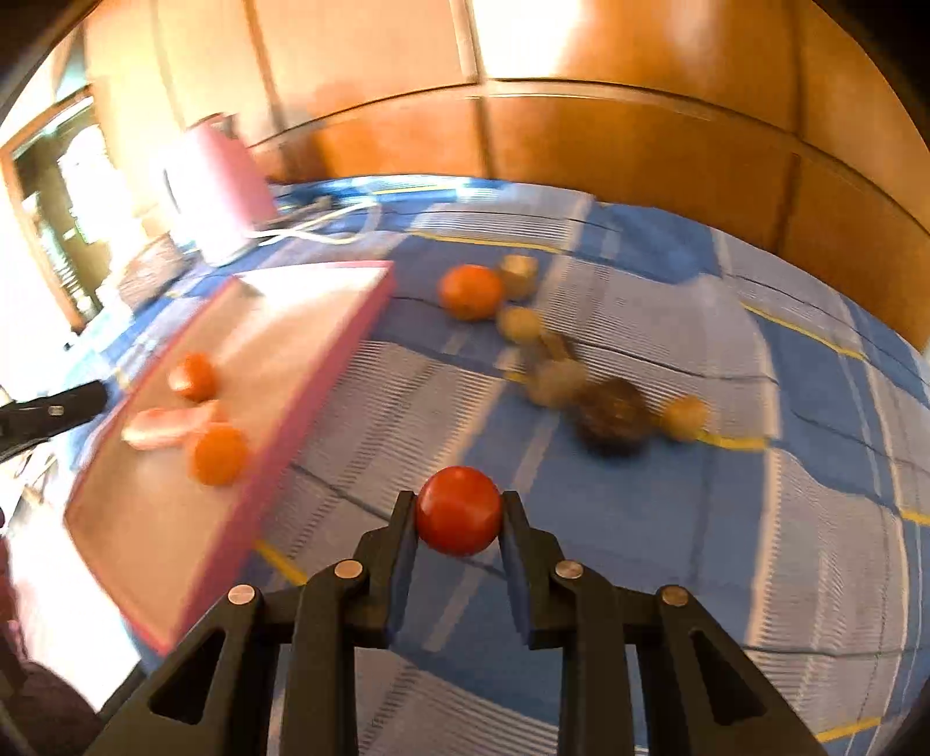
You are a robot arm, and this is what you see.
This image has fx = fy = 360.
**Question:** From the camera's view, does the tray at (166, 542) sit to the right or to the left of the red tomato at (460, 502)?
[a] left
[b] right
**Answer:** [a] left

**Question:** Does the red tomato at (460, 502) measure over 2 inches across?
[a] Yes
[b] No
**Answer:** [b] No

